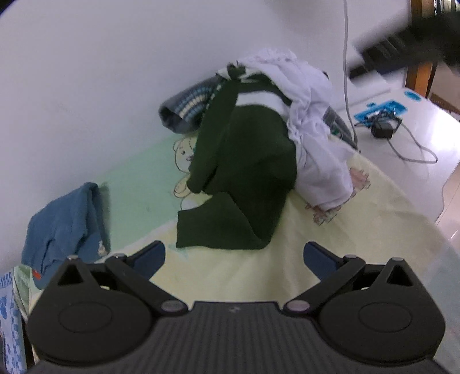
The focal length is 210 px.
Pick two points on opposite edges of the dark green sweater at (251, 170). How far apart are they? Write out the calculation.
True size ≈ 15.8 cm
Edge pixels: (194, 156), (294, 181)
Size in the image = sqrt((294 - 194)^2 + (181 - 156)^2) = 103 px
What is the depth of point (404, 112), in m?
0.597
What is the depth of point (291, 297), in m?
0.229
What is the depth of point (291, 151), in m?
0.300
